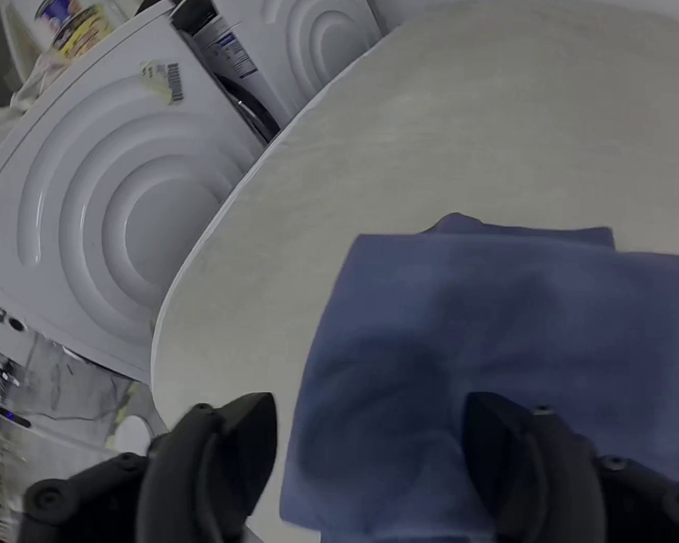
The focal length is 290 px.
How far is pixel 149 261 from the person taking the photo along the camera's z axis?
0.481 metres

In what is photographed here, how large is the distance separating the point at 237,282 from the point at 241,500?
0.807 feet

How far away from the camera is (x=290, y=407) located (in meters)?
0.206

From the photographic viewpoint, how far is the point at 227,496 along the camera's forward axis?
0.232 feet

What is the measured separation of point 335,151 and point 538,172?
0.235m

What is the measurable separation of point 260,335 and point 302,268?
0.235 ft

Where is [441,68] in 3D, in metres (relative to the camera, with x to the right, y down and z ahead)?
(0.148, -0.308, 0.355)

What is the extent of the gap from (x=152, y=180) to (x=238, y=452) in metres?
0.530

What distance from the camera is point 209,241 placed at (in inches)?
14.71

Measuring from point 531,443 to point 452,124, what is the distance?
12.29 inches

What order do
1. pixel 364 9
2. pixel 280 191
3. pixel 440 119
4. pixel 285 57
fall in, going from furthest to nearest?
pixel 364 9 → pixel 285 57 → pixel 280 191 → pixel 440 119

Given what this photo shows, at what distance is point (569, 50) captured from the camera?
0.261 meters

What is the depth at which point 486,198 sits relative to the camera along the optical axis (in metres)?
0.217

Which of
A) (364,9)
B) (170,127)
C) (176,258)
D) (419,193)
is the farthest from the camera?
(364,9)

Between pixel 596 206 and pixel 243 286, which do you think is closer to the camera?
pixel 596 206

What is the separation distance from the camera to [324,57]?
2.191ft

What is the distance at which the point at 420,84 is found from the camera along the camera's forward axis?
35.1 centimetres

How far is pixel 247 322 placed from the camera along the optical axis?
10.58 inches

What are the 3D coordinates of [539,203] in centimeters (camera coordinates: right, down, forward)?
(15.7, -5.4, 19.2)

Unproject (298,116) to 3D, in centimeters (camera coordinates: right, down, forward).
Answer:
(-7.5, -26.5, 45.5)

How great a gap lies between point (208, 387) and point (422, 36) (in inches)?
27.29

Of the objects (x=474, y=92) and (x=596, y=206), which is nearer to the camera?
(x=596, y=206)
